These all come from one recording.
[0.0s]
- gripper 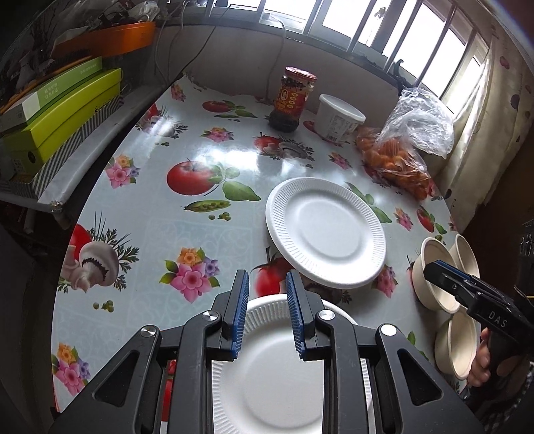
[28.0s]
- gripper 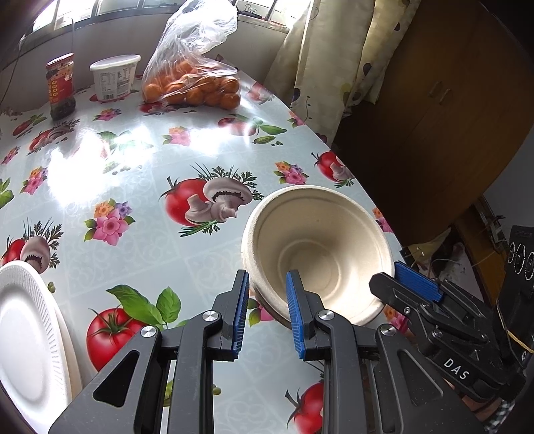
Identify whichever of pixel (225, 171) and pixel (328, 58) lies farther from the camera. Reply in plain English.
Checking pixel (225, 171) against pixel (328, 58), the farther from the camera turns out to be pixel (328, 58).
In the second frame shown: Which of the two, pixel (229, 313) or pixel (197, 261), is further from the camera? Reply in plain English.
Of pixel (229, 313) and pixel (197, 261), the more distant from the viewpoint is pixel (197, 261).
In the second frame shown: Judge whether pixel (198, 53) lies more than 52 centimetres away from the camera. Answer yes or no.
no
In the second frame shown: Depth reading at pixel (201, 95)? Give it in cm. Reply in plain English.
Measured from the camera, pixel (201, 95) is 32.2 centimetres away.
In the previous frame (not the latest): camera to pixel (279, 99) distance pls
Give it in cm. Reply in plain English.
Pixel (279, 99) appears at a camera distance of 35.3 centimetres.
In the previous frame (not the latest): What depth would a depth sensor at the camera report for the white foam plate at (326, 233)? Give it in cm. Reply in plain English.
The distance from the camera to the white foam plate at (326, 233) is 26.2 centimetres.
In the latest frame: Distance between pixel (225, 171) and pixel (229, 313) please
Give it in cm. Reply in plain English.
The direct distance between pixel (225, 171) and pixel (229, 313) works out to 20.5 centimetres.
